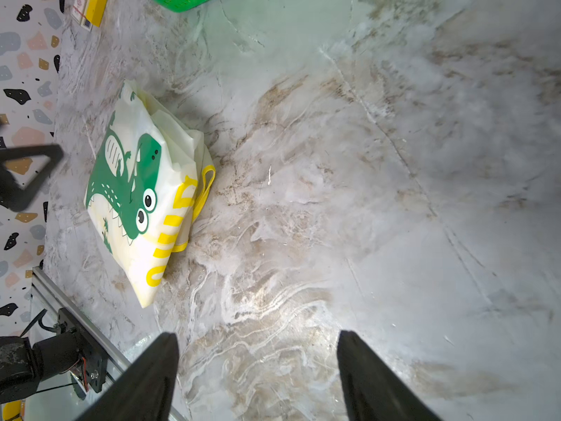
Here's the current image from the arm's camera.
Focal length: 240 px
Is the spot at [69, 401] or is the raincoat at [130, 189] the farther one from the camera? Reply in plain English.
The spot at [69, 401] is farther.
Which is more close to camera, the spot at [302, 135] or the spot at [159, 294]? Reply in plain English.
The spot at [302, 135] sits closer.
Camera distance of the spot at [243, 335]? Reply in plain English.
I'd say 25.8 centimeters.
Could you estimate how far the spot at [397, 37] is from the camera? Reply in plain English.
Somewhere near 19.3 centimeters.
